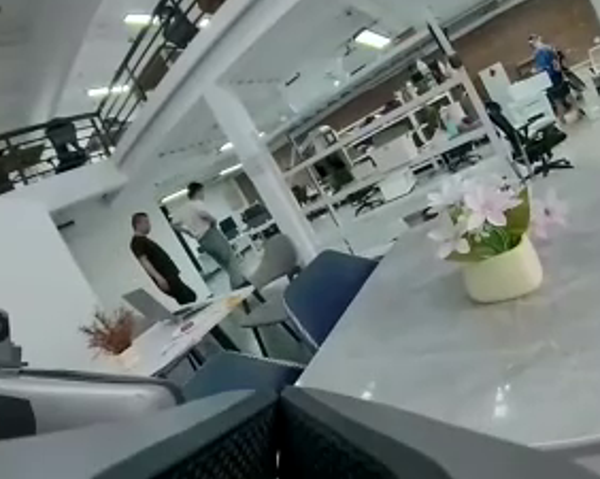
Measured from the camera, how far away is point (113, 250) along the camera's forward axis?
530.0cm

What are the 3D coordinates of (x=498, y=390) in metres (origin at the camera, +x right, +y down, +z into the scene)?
(0.236, 0.178, 0.332)

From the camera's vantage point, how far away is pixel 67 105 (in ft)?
19.23

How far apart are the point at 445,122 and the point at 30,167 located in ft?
18.77

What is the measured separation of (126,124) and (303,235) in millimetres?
3829

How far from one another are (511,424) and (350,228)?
11.704 feet

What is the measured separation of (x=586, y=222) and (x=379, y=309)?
44.8cm

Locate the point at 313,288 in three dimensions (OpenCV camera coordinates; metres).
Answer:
(0.038, 0.135, 0.885)

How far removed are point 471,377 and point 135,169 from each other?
533.8cm

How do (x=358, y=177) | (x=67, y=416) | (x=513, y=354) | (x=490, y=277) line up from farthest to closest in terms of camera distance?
(x=358, y=177) → (x=490, y=277) → (x=513, y=354) → (x=67, y=416)

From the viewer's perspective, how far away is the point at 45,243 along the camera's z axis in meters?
2.50

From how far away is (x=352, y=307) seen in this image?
2.484 ft

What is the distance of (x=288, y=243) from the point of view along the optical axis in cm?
212.7

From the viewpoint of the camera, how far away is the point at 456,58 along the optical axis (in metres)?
2.09

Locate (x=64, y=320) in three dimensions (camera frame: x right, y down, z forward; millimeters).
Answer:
(-2029, 711, 2376)

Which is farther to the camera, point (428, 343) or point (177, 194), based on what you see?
point (177, 194)

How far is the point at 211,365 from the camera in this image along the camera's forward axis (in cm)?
65.5

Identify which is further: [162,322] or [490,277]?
[162,322]

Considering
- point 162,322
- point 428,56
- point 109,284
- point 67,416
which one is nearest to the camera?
point 67,416

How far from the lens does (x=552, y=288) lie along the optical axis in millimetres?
424

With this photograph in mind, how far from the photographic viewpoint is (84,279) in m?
2.69

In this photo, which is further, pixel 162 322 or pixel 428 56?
pixel 428 56

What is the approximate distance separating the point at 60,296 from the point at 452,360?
309.3 centimetres
